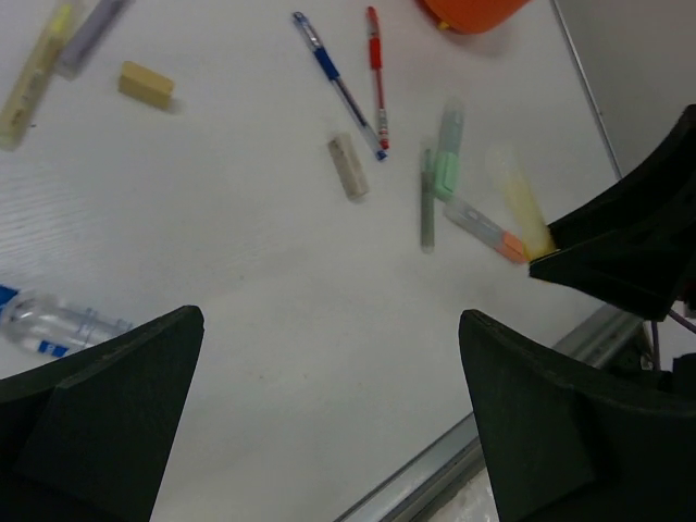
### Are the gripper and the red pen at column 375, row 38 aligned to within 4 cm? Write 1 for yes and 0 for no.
0

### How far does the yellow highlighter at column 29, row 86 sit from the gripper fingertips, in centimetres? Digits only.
25.1

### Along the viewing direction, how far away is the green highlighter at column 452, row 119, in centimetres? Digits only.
44.9

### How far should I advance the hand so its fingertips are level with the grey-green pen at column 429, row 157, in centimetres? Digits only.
27.4

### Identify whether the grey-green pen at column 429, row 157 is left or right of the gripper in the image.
right

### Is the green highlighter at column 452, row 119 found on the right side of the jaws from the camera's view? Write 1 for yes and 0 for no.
1

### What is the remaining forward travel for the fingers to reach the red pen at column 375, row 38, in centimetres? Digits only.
35.4

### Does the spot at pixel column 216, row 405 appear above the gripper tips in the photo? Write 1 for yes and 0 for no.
0

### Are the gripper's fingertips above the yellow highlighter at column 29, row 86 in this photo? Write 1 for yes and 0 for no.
0

